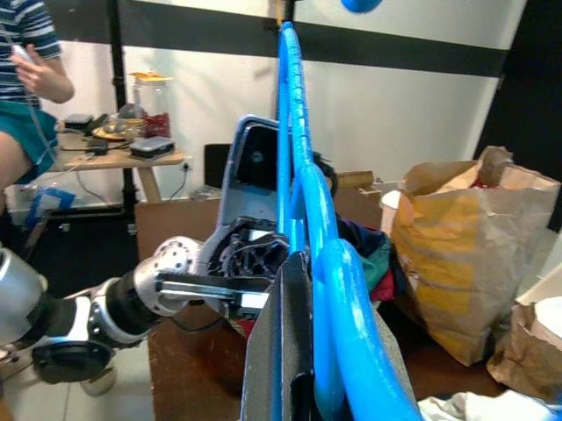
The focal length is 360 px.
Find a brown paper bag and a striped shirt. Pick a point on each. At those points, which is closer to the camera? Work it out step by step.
Brown paper bag: at (463, 239), depth ≈ 44.8 cm
Striped shirt: at (24, 17), depth ≈ 104.8 cm
Depths: 44.8 < 104.8
Closer to the camera: brown paper bag
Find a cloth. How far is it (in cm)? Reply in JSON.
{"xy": [16, 123], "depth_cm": 99.4}
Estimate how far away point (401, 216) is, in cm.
52.1
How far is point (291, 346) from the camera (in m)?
0.068
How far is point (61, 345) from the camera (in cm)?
32.8
